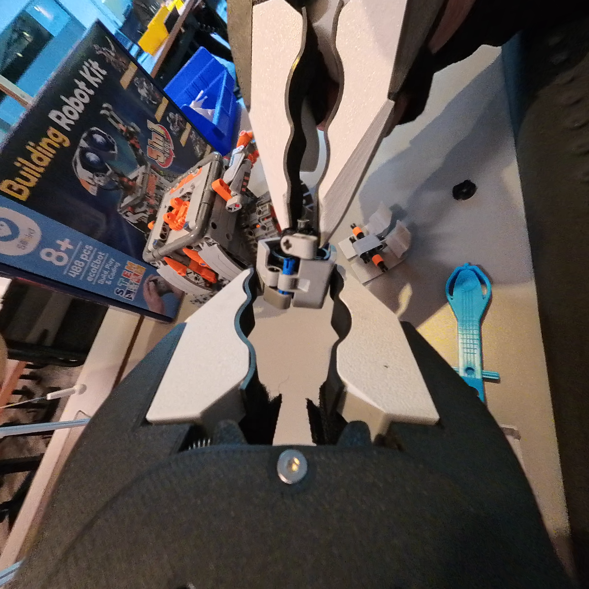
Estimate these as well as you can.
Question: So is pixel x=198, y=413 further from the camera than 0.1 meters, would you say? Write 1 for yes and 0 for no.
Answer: 0

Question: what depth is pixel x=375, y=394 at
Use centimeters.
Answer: About 6.7 centimeters

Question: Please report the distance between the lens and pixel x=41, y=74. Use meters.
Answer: About 4.449 meters

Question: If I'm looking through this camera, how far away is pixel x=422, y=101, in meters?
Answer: About 0.119 meters

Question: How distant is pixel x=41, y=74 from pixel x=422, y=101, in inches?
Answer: About 292.0 inches

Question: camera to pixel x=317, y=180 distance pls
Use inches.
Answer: About 12.3 inches

